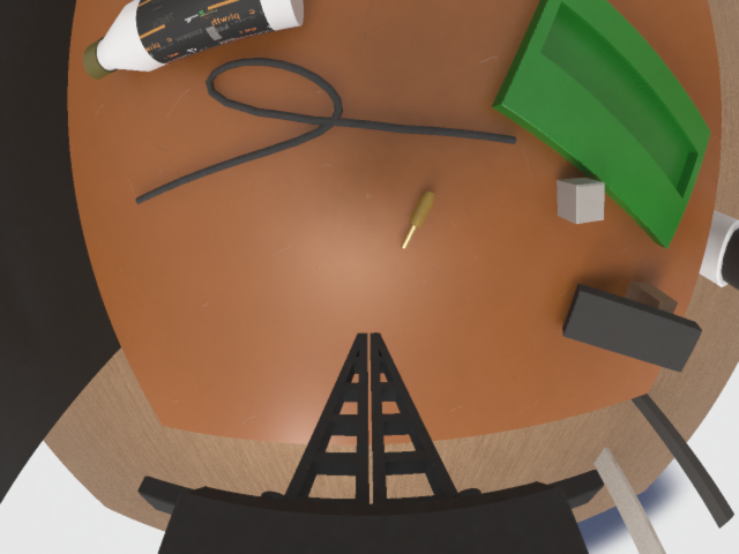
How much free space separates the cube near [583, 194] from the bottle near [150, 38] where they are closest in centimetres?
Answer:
20
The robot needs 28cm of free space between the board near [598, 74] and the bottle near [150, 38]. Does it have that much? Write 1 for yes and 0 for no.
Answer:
0
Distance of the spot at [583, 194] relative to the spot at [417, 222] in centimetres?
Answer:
12
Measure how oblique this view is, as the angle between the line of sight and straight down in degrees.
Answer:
24
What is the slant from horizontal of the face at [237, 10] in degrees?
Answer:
46
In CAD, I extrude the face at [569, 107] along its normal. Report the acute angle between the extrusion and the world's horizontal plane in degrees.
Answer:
90
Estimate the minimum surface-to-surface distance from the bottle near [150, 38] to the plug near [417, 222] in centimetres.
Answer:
13
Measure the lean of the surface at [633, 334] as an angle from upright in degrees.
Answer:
58
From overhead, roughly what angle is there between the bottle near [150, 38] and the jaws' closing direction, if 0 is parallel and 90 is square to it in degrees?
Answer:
4
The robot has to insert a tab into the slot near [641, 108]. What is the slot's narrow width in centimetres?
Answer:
5
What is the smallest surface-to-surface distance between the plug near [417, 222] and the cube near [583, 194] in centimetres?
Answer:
10
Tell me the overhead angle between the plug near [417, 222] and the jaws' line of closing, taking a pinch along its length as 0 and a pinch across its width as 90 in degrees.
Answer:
65
